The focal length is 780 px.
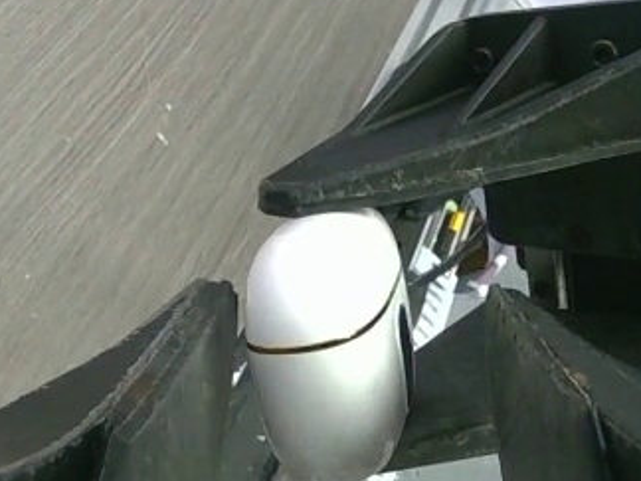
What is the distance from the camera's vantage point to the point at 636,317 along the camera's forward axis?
0.178 meters

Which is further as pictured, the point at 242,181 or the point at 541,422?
the point at 242,181

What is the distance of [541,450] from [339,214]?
5.7 centimetres

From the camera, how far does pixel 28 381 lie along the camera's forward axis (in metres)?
0.356

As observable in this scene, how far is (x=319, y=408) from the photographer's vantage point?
0.119 metres

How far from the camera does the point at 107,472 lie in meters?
0.075

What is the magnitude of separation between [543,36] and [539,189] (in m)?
0.038

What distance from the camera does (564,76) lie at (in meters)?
0.170

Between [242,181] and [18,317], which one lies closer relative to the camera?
[18,317]

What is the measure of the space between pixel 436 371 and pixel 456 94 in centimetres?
6.2

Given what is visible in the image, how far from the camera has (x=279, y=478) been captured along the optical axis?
413 mm

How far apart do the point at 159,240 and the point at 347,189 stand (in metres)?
0.297

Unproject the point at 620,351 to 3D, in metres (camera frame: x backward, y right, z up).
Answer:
(-0.161, 0.063, -0.023)

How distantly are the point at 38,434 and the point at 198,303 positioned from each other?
0.165 ft

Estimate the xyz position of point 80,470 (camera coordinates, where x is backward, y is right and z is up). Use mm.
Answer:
(-69, -20, -20)

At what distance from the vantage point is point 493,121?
14.1 cm

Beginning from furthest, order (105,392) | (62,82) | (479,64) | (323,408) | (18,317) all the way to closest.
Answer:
(62,82)
(18,317)
(479,64)
(323,408)
(105,392)

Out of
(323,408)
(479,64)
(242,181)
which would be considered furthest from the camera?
(242,181)

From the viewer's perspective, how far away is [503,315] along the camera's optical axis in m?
0.120

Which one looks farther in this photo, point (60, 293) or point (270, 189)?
point (60, 293)

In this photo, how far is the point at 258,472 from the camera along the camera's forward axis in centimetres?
40.9

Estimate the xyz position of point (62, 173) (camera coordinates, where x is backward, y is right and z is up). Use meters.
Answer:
(-0.394, -0.128, 0.034)

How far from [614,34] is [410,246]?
37.1 centimetres
